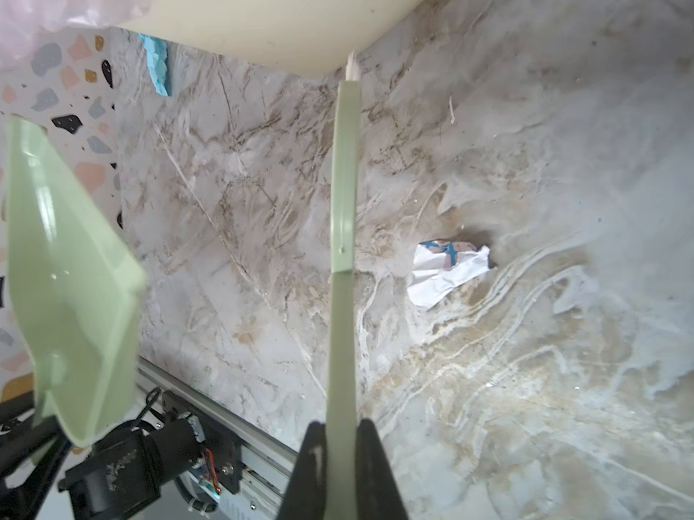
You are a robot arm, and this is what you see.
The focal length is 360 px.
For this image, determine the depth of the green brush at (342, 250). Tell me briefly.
4.9 in or so.

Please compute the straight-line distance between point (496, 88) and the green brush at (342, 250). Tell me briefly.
My estimate is 6.9 in.

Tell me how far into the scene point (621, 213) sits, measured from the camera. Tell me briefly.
Approximately 7.8 in.

